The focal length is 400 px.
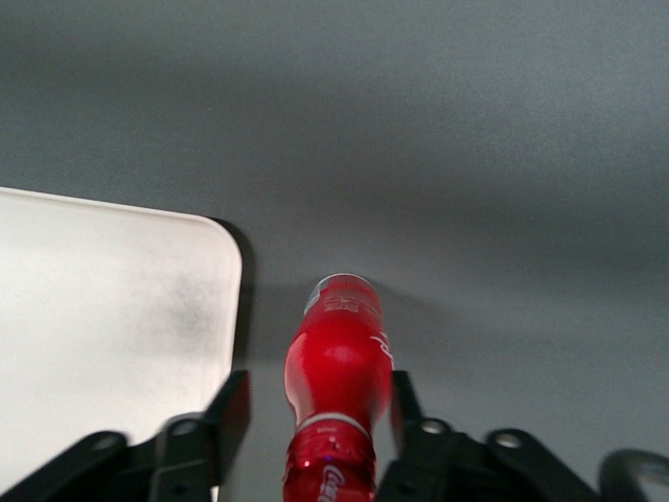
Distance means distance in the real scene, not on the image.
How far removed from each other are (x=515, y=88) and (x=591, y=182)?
84 millimetres

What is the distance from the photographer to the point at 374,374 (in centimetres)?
16.0

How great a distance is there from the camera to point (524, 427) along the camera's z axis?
0.305m

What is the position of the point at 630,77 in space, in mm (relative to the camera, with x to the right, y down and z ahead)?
(195, -116, 267)

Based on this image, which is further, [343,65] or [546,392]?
[546,392]

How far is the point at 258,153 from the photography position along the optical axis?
27.6 cm

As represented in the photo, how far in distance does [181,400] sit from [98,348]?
0.072 m

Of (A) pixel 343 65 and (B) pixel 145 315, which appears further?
(B) pixel 145 315

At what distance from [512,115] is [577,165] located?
0.189ft

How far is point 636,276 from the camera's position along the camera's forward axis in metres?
0.287

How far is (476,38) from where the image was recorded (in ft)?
0.867

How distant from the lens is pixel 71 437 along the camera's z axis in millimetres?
309

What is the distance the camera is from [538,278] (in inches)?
11.32

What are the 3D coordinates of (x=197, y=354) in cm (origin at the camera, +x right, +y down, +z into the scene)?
(-10.6, 7.6, 29.8)

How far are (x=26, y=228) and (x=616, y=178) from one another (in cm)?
41.7

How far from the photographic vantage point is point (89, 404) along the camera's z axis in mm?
304

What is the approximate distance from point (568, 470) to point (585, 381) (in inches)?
10.04

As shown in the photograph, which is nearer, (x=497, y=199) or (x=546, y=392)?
(x=497, y=199)

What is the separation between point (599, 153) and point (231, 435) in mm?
288

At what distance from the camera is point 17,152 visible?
0.910ft

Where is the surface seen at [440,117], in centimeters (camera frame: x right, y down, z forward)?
(6.8, -9.1, 27.2)
